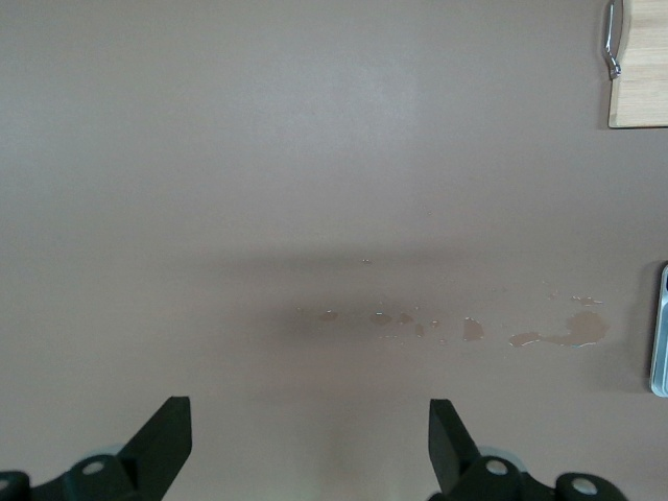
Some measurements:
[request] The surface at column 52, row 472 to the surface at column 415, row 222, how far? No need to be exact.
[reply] ~69 cm.
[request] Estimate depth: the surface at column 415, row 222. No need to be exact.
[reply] ~55 cm.
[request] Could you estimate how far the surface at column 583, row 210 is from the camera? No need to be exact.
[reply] ~55 cm.
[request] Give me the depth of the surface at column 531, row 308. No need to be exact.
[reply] ~58 cm.
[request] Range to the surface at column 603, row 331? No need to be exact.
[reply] ~58 cm.
